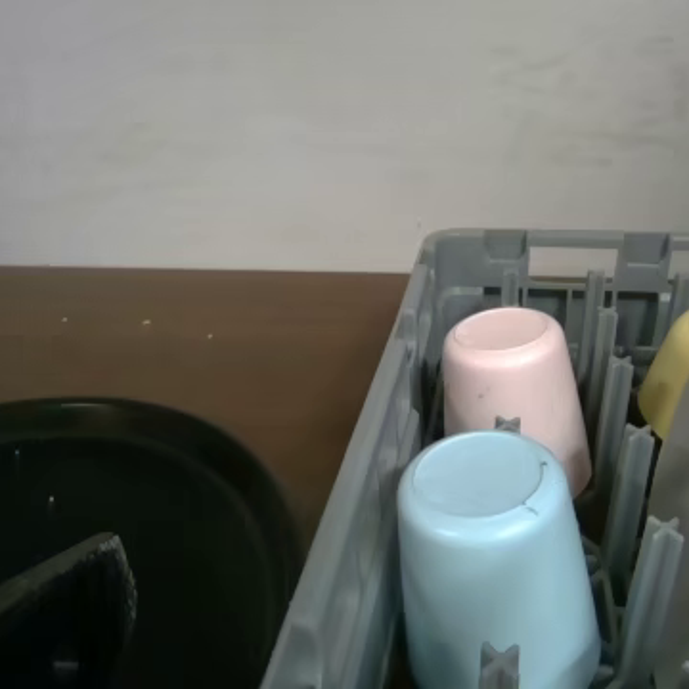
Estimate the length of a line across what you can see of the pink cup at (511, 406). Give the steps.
Actual span ≈ 6.3 cm
Edges: (444, 418), (576, 395)
Apparent span = √((576 − 444)² + (418 − 395)²) = 134 px
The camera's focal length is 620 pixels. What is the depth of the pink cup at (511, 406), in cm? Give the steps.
Depth = focal length × actual span / apparent span = 620 × 6.3 / 134 = 29.1 cm
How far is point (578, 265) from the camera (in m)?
0.445
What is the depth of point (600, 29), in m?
0.510
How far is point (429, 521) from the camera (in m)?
0.196
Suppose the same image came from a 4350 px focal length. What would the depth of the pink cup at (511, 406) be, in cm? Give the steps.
Depth = focal length × actual span / apparent span = 4350 × 6.3 / 134 = 204.5 cm
